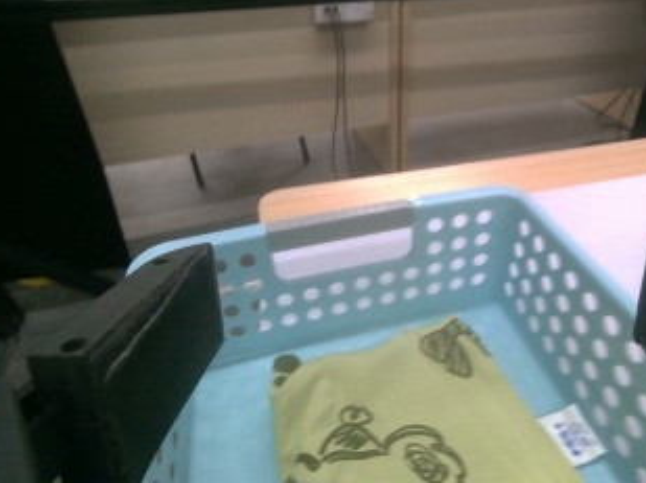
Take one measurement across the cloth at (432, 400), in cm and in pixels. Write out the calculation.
Physical span ~ 12.0 cm
Opposite edges: (272, 400), (521, 400)
Apparent span = 521 - 272 = 249 px
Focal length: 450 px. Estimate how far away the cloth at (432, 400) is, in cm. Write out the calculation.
Depth = focal length * physical span / apparent span = 450 * 12.0 / 249 = 21.7 cm
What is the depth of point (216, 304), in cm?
9.1
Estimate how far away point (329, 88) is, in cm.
134.6
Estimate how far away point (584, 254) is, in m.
0.21
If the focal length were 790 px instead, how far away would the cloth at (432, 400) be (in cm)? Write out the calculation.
Depth = focal length * physical span / apparent span = 790 * 12.0 / 249 = 38.1 cm
